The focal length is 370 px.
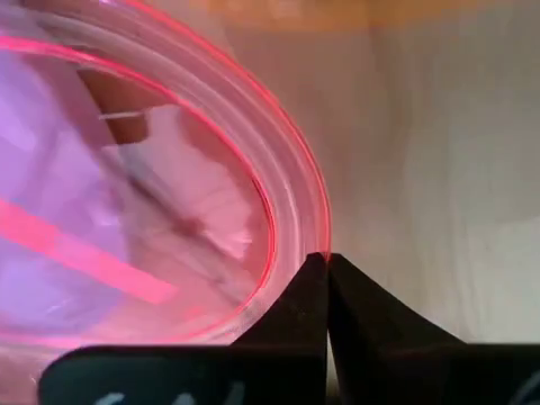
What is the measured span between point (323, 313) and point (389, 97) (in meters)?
0.058

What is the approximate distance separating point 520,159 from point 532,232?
2.9 cm

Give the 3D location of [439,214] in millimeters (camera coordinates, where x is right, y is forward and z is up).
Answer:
(54, 112, -4)

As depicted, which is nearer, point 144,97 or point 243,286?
point 144,97

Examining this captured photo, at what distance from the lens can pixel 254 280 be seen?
5.41 inches

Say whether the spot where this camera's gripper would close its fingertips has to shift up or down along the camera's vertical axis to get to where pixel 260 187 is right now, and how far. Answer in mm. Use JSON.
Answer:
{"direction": "up", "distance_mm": 24}

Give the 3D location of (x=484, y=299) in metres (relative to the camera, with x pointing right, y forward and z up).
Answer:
(0.082, 0.133, -0.037)

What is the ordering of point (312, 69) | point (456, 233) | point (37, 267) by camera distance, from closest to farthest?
1. point (312, 69)
2. point (456, 233)
3. point (37, 267)

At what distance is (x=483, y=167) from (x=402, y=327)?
0.203 ft

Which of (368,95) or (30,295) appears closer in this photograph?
(368,95)

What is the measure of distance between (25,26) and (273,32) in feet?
0.202

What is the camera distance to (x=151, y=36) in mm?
94

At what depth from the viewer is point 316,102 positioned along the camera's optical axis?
0.323ft

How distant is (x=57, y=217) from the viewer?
0.126 m

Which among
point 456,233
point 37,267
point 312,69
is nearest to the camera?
point 312,69

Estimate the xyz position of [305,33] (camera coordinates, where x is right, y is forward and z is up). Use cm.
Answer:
(0.9, 8.8, 4.1)

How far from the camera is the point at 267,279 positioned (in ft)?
0.450

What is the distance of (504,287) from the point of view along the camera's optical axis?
4.98 inches

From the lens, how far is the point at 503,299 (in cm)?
13.1

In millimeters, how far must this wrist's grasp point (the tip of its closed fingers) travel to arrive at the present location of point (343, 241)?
22

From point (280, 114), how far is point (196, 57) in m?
0.026

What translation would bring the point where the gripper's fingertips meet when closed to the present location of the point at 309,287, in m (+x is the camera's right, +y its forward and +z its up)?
(-0.009, -0.028, 0.001)

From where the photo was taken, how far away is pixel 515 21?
0.252 feet

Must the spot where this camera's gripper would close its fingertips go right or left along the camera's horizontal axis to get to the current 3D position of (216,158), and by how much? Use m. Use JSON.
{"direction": "left", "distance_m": 0.034}

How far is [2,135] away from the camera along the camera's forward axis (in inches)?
4.34

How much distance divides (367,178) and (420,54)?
0.124ft
